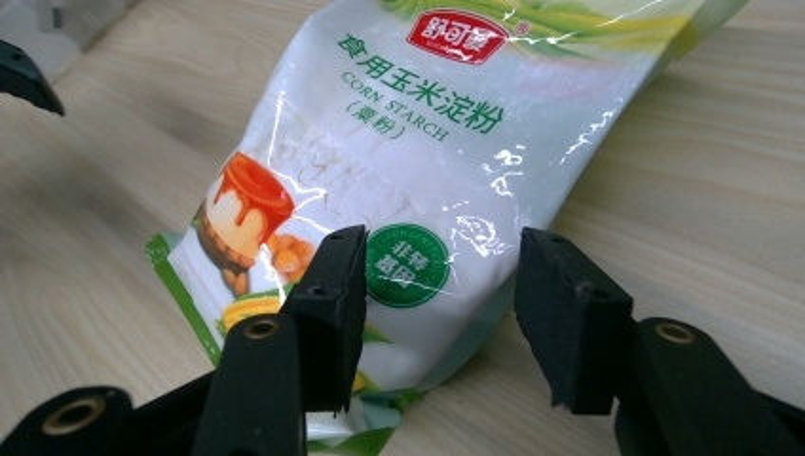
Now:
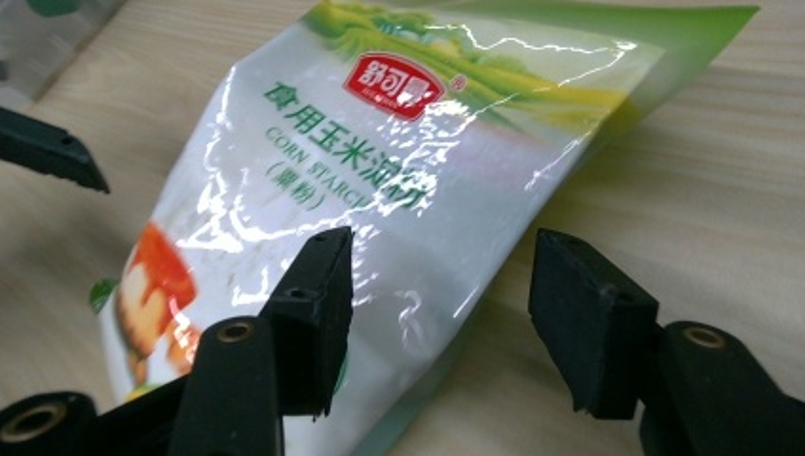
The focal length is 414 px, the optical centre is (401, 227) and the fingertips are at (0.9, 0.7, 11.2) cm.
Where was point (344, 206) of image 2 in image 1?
[425, 135]
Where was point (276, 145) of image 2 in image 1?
[352, 87]
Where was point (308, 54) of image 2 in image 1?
[371, 13]
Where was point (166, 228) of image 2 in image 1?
[255, 157]
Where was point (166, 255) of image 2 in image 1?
[259, 179]
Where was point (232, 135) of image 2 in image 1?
[311, 77]
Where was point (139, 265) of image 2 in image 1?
[228, 191]
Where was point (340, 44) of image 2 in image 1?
[399, 6]
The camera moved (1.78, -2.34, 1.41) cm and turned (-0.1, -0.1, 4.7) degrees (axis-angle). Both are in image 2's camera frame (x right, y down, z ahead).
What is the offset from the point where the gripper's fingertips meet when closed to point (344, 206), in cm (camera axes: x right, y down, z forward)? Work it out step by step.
In image 1: (425, 135)
Lens distortion: small
With the camera's turn undone = (425, 135) rotated by (0.1, 0.1, -4.7) degrees = (418, 133)
Disparity in x = 418 - 344 = 74 px
Pixels from centre = 418 - 401 = 17 px
Depth = (focal length * move right - pixels from centre * move ahead) / disparity = (414 * 1.78 - 17 * 1.41) / 74 = (736.92 - 23.97) / 74 = 712.95 / 74 = 9.6 cm
Right of the camera = (x - centre x) * depth / focal length = (344 - 401) * 9.6 / 414 = -1.3 cm
Down from the camera = (y - centre y) * depth / focal length = (206 - 227) * 9.6 / 414 = -0.5 cm
Offset = (right, down, depth) - fingertips = (-1.3, -0.5, 9.6) - (0.9, 0.7, 11.2) = (-2.2, -1.2, -1.6) cm
Between the fingers? maybe
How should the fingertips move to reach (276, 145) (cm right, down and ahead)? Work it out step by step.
In image 1: (352, 87)
Lens distortion: small
With the camera's turn undone = (352, 87) rotated by (0.1, 0.1, -4.7) degrees = (341, 91)
Disparity in x = 341 - 276 = 65 px
Pixels from centre = 341 - 401 = -60 px
Depth = (focal length * move right - pixels from centre * move ahead) / disparity = (414 * 1.78 - (-60) * 1.41) / 65 = (736.92 - (-84.6)) / 65 = 821.52 / 65 = 12.6 cm
Right of the camera = (x - centre x) * depth / focal length = (276 - 401) * 12.6 / 414 = -3.8 cm
Down from the camera = (y - centre y) * depth / focal length = (145 - 227) * 12.6 / 414 = -2.5 cm
Offset = (right, down, depth) - fingertips = (-3.8, -2.5, 12.6) - (0.9, 0.7, 11.2) = (-4.7, -3.2, 1.4) cm
Between the fingers? no
